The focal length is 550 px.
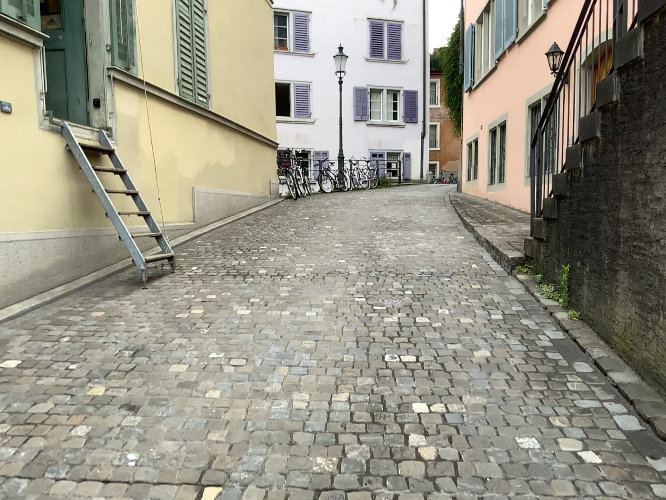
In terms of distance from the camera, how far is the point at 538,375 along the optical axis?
3105 millimetres

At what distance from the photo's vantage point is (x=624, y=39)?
3125 millimetres

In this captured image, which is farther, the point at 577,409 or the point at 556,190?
the point at 556,190

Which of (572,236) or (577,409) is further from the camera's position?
(572,236)

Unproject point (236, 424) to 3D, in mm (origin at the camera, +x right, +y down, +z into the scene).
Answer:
(-424, 813, 2584)

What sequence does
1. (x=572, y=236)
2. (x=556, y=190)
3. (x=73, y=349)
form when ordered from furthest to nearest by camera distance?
(x=556, y=190), (x=572, y=236), (x=73, y=349)

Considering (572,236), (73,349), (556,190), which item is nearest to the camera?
(73,349)

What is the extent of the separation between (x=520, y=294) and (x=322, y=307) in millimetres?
1704

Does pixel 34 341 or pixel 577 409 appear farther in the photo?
pixel 34 341

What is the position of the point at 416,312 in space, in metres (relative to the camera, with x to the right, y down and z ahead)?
(0.67, 0.47, 4.16)

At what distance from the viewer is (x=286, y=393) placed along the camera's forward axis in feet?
9.51

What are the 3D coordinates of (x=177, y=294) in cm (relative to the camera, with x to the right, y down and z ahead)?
(-127, 37, 466)

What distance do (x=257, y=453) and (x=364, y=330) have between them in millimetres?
1562

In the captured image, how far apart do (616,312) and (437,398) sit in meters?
1.28

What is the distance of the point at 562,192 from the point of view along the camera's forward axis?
4191 mm

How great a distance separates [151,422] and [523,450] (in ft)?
5.53

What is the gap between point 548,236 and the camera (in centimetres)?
452

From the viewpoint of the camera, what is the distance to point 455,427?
2576mm

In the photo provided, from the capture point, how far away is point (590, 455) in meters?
2.36

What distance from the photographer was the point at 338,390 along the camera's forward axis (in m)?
2.93

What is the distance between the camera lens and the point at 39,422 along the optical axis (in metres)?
2.61

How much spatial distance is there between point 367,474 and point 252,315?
6.79ft

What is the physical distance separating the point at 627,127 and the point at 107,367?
129 inches
